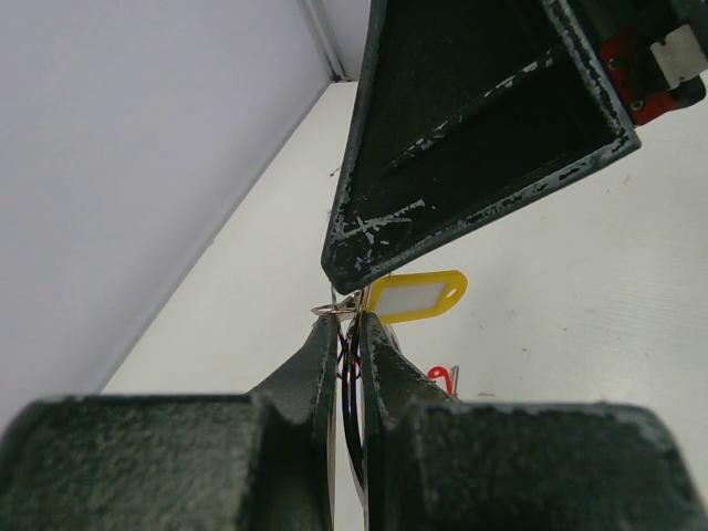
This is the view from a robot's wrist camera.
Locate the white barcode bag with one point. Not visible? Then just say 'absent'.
absent
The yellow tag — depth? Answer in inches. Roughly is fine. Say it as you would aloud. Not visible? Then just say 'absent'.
Six inches
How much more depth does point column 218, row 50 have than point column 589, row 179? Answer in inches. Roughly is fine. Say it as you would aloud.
Six inches
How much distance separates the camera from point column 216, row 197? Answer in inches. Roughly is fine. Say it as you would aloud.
Twenty-eight inches
